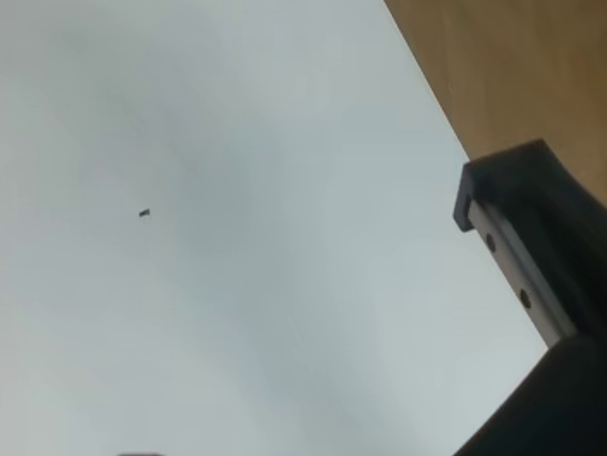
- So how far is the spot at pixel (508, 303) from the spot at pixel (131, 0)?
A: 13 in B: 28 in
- A
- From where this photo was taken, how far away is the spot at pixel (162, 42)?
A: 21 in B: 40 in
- A
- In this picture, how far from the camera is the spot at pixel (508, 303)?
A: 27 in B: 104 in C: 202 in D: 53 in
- A
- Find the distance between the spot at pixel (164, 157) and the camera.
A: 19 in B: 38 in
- A
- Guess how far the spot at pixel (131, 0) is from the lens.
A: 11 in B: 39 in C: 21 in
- C
